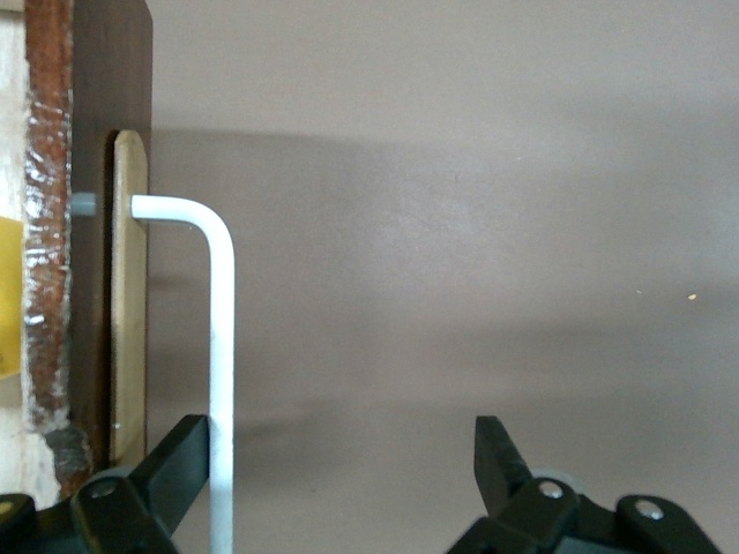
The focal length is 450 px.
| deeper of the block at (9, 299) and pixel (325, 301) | pixel (325, 301) |
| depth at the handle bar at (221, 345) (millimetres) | 136 |
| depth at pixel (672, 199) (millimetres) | 324 |
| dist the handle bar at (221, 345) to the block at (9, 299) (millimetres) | 66 |
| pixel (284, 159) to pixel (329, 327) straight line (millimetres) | 109 |
